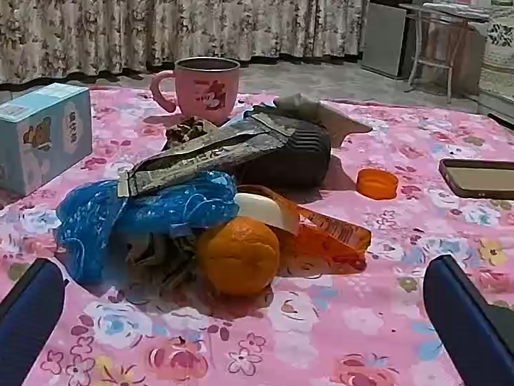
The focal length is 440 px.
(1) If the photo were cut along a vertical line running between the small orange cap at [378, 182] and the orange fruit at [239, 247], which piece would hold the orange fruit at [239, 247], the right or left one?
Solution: left
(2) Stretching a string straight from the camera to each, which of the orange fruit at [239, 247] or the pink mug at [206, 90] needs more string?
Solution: the pink mug
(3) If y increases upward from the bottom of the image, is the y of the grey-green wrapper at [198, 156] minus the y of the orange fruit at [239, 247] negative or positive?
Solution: positive
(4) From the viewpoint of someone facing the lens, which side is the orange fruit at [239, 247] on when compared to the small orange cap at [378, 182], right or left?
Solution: right
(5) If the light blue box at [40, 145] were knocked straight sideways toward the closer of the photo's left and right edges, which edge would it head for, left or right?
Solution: left
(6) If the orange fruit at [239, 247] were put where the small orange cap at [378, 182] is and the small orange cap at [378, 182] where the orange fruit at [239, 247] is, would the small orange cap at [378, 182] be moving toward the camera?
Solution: yes
